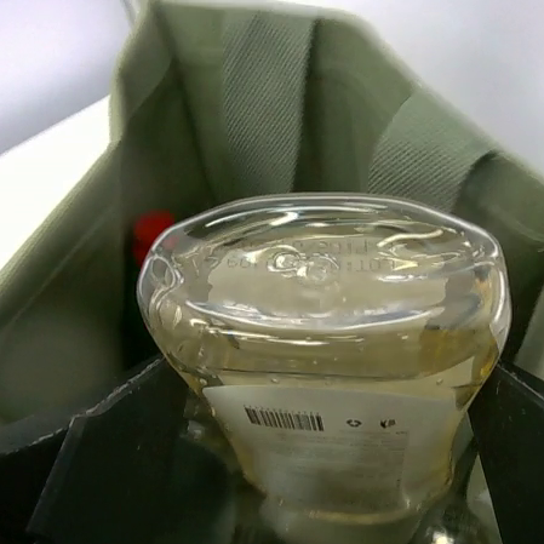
What's the remaining forward stroke to the bag seen at 236,102?
15.3 cm
Left of the end effector or right of it, where's the bag seen at 236,102?
left
